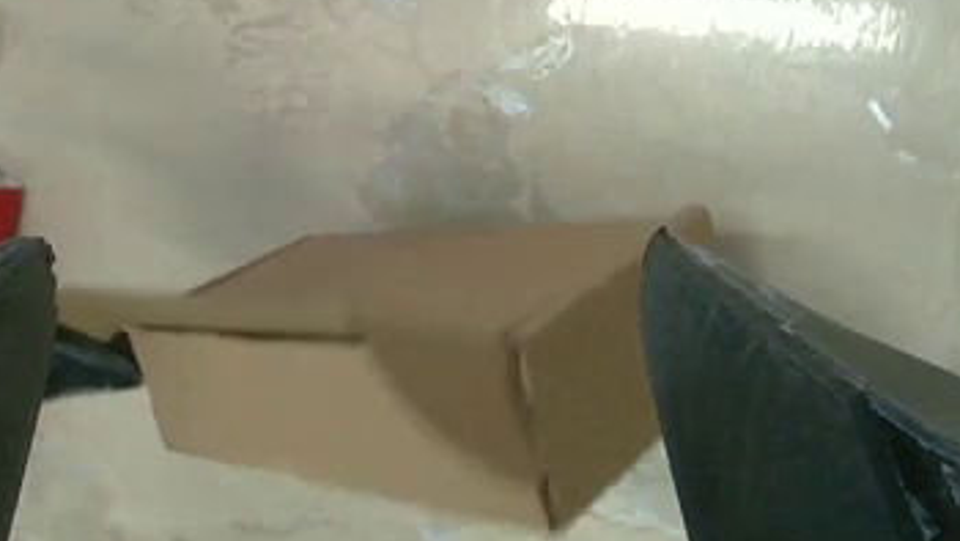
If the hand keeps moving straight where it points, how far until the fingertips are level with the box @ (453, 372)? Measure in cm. 4.2 cm.
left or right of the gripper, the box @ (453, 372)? Right.
